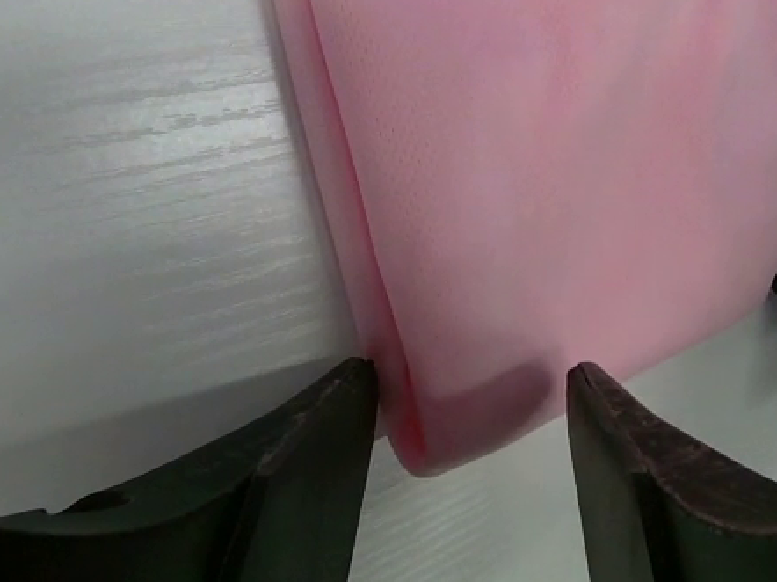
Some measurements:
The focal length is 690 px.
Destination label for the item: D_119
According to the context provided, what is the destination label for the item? D_119
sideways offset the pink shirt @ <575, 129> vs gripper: 1.1 inches right, roughly.
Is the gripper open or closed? It is open.
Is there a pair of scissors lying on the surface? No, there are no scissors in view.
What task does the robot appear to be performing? Handling or folding a cloth.
